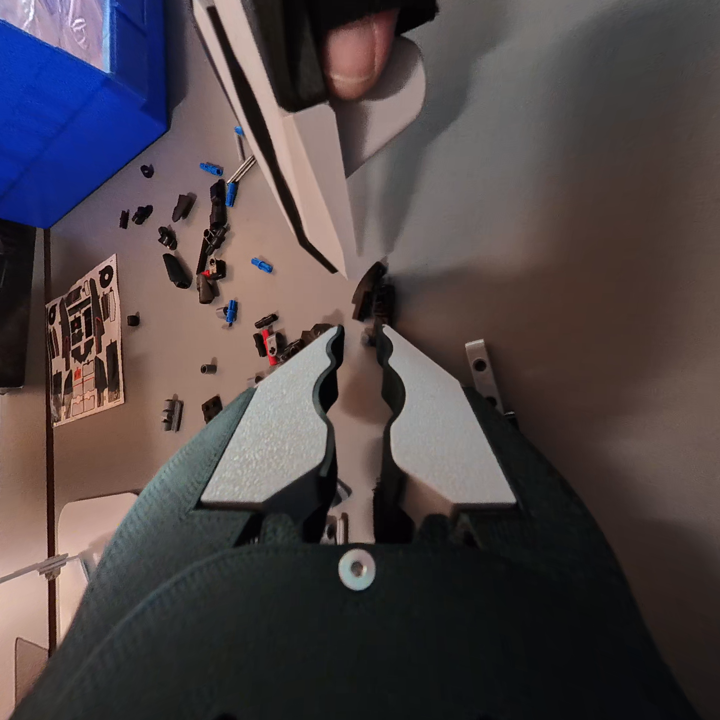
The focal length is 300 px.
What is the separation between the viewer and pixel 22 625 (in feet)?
1.139

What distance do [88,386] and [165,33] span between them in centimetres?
34.8

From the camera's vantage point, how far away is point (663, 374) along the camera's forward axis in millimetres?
109

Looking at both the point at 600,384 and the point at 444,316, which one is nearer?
the point at 600,384

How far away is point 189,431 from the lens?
0.758 ft

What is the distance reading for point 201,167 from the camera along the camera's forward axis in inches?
9.29

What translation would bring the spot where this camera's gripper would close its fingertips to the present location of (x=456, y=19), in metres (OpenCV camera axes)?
(0.049, -0.157, 0.001)

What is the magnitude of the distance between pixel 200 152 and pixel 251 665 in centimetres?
31.6

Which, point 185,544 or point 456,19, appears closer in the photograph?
point 185,544

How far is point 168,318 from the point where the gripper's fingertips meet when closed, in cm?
19.1

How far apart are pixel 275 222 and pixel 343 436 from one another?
0.484ft

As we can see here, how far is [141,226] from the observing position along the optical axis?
28.2cm

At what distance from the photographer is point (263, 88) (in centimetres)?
8.5

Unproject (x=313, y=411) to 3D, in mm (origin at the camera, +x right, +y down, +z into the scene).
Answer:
(-13, 15, 85)

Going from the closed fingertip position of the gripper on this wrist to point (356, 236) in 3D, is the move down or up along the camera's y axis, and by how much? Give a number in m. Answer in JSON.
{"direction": "up", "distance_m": 0.055}

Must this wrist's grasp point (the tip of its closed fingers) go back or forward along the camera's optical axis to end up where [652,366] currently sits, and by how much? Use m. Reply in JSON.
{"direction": "back", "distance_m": 0.041}

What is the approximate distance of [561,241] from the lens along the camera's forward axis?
126 mm

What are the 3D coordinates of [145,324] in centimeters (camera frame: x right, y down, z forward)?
(-19.1, -3.2, 26.9)

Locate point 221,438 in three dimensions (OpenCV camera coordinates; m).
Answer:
(-0.035, 0.020, 0.078)

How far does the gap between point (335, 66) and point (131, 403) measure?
29.8 centimetres

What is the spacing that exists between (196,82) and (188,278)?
16.9 cm

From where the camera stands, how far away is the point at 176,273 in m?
0.236

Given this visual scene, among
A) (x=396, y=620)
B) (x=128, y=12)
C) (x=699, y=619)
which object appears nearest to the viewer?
(x=396, y=620)

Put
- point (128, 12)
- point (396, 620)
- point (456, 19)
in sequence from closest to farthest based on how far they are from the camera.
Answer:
point (396, 620), point (456, 19), point (128, 12)

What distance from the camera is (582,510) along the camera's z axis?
0.202 ft

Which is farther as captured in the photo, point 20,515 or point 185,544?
point 20,515

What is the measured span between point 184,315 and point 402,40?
22.4cm
